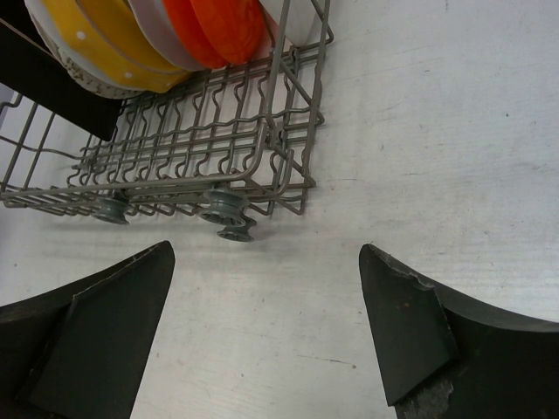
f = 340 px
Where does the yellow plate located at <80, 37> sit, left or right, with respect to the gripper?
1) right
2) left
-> 2
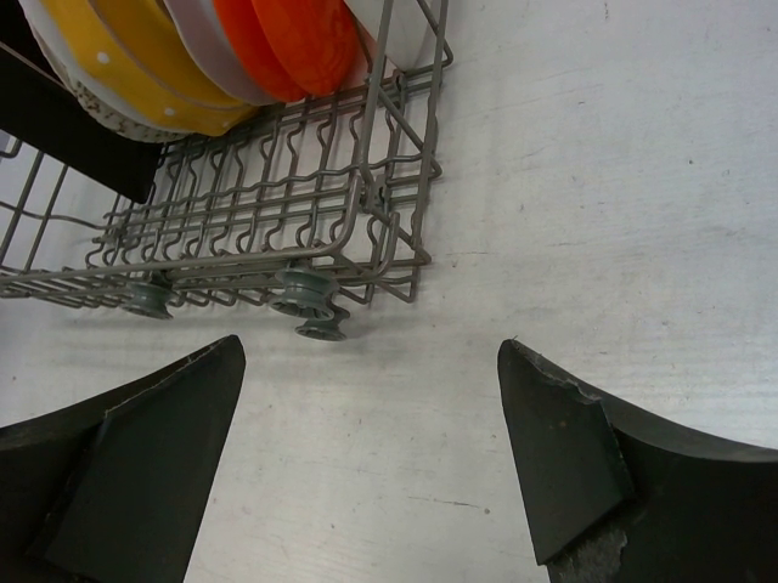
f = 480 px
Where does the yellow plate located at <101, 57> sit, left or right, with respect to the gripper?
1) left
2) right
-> 1
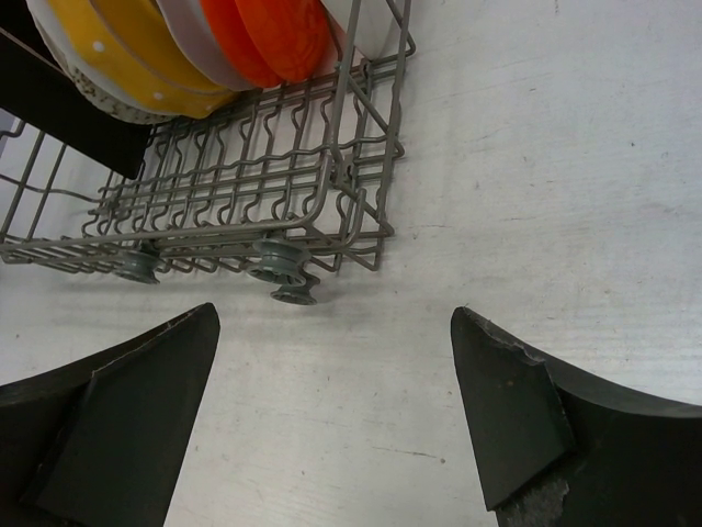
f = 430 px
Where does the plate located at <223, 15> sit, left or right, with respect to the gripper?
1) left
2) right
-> 1
